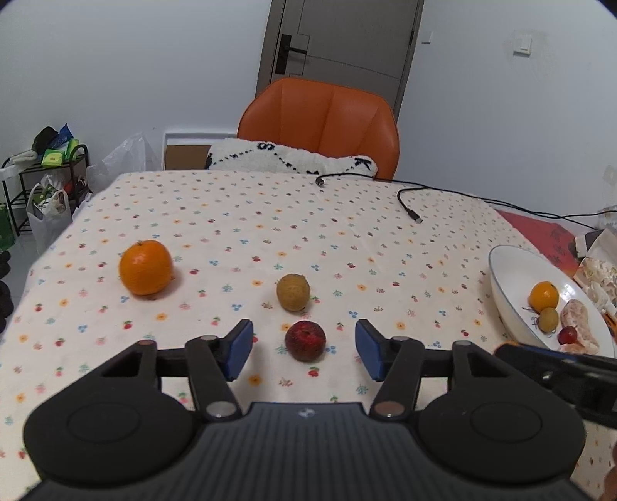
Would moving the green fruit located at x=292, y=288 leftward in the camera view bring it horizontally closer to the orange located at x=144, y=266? yes
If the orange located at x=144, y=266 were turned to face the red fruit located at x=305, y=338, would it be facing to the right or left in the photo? right
